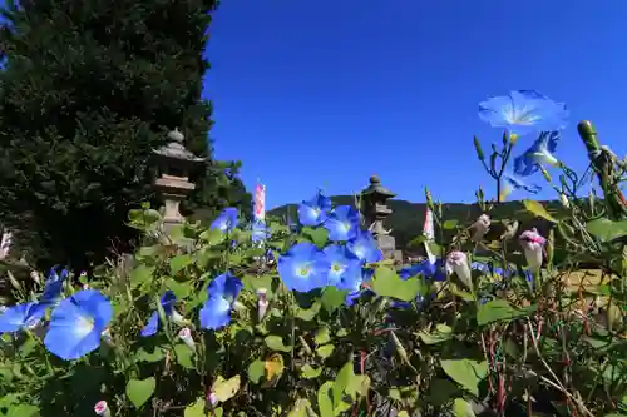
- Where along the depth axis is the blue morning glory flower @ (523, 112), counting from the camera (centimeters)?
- 53.4 cm.
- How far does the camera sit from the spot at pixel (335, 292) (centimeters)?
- 54.8 cm.
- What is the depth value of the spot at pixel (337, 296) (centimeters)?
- 54.7 cm.
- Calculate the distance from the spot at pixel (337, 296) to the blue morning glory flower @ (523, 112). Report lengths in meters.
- 0.254 m.
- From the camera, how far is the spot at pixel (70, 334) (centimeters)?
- 55.5 cm.
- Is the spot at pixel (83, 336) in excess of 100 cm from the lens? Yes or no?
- No.
